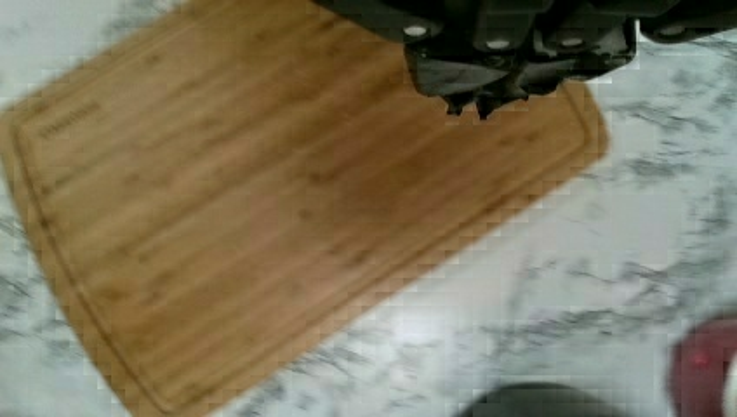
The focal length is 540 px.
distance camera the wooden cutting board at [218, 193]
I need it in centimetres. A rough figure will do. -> approximately 41 cm
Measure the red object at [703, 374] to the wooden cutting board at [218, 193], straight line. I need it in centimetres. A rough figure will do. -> approximately 37 cm
